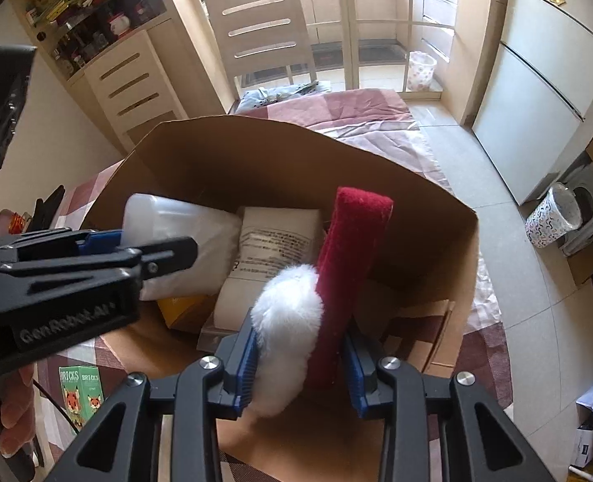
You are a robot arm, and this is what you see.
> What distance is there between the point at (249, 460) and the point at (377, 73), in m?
About 2.067 meters
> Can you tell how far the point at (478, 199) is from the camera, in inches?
About 39.9 inches
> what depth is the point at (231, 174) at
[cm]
About 19.8 centimeters
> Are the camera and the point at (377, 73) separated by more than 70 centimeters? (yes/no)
Yes
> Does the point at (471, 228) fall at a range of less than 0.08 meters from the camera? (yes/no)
No
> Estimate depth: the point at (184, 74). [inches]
About 32.3 inches
